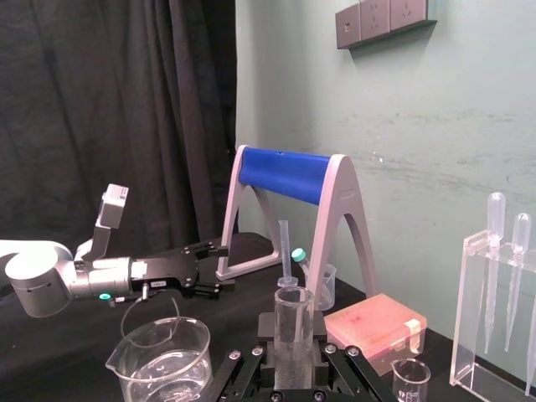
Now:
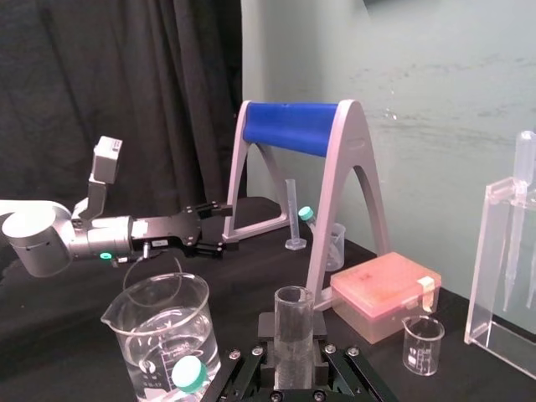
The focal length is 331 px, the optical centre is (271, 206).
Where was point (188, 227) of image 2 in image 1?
[186, 268]
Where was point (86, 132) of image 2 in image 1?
[81, 165]
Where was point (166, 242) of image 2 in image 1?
[164, 283]
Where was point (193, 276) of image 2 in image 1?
[194, 321]
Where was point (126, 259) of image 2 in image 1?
[123, 298]
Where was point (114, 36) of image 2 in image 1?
[114, 75]
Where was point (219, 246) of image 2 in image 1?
[216, 288]
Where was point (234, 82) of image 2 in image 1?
[228, 120]
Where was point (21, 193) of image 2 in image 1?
[11, 224]
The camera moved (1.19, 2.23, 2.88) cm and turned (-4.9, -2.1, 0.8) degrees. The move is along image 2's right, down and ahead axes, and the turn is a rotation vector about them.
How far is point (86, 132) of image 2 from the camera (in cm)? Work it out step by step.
In image 1: (81, 165)
Lens distortion: small
With the camera's turn undone = (81, 165) rotated by (4.9, 2.1, -0.8) degrees = (94, 140)
Parallax in x = 94 - 86 = 8 px, too small to triangulate
Depth by eye ≈ 116.4 cm
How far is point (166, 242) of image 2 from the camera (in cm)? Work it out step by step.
In image 1: (164, 283)
Lens distortion: small
With the camera's turn undone = (164, 283) rotated by (4.9, 2.1, -0.8) degrees = (180, 254)
Parallax in x = 180 - 166 = 14 px
Pixels from centre = 180 - 271 = -91 px
Depth = (focal length × move right - pixels from centre × move ahead) / parallax = (331 × 1.19 - (-91) × 2.88) / 14 = (393.89 - (-262.08)) / 14 = 655.97 / 14 = 46.9 cm
